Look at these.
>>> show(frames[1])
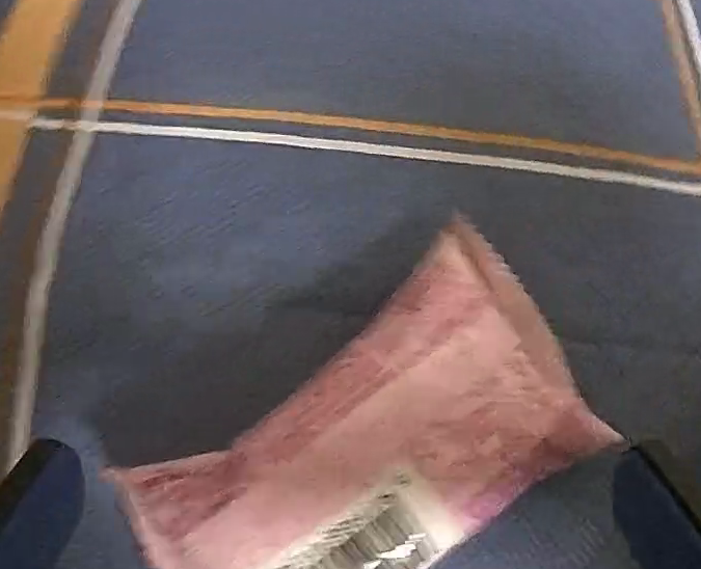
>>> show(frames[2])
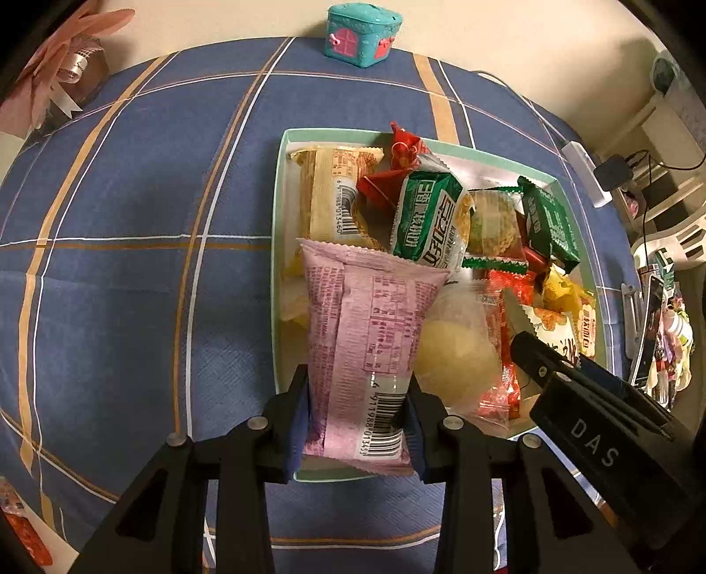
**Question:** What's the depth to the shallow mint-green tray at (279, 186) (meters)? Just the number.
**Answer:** 0.160

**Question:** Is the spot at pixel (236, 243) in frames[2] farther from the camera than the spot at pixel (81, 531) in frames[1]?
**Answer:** Yes.

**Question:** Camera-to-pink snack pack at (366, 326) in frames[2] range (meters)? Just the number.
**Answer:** 0.096

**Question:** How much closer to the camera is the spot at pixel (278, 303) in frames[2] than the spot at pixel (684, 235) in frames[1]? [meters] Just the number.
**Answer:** 0.024

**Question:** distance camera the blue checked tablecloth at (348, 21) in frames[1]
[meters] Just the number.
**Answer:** 0.191

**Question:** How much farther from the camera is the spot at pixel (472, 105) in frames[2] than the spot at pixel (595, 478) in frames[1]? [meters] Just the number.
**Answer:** 0.119

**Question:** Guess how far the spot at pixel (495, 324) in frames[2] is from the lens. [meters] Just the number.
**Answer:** 0.151

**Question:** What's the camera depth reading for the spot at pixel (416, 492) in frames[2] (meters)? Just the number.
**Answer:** 0.152

